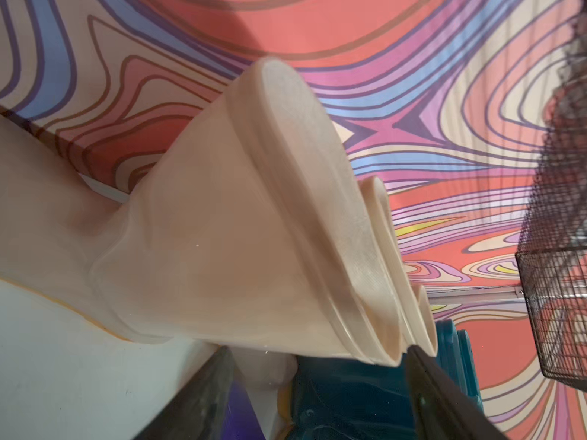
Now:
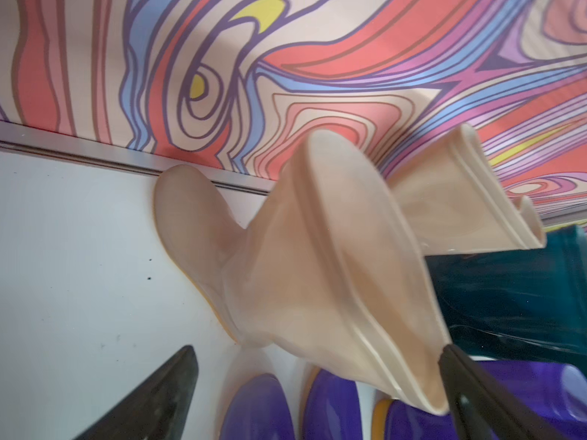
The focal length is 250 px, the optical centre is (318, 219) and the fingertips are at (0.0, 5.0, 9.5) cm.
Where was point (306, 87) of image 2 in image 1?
[161, 34]
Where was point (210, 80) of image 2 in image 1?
out of view
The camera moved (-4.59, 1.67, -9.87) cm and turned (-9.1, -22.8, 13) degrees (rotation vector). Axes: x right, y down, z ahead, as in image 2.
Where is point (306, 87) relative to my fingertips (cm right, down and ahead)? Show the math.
Match in image 1: (161, 34)
Lens distortion: small
With the camera's turn undone = (161, 34) rotated by (9.1, 22.8, -13) degrees = (229, 36)
Shift in x = 229 - 306 = -77 px
Pixels from centre = 229 - 318 = -89 px
Depth = (focal length * move right - pixels from centre * move ahead) / shift = (250 * (-4.59) - (-89) * (-9.87)) / (-77) = (-1147.5 - 878.43) / (-77) = -2025.93 / (-77) = 26.3 cm
Right of the camera ~ -1.3 cm
Down from the camera ~ -13.1 cm
From the fingertips = (right, down, depth) - fingertips = (-1.3, -13.1, 26.3) - (0.0, 5.0, 9.5) = (-1.3, -18.1, 16.8) cm
Between the fingers? no
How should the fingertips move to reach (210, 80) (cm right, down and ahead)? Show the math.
Match in image 1: out of view, so can't triangulate
Depth ~ 25.1 cm
Right of the camera ~ -10.8 cm
Down from the camera ~ -13.1 cm
From the fingertips = (right, down, depth) - fingertips = (-10.8, -13.1, 25.1) - (0.0, 5.0, 9.5) = (-10.8, -18.1, 15.6) cm
Between the fingers? no
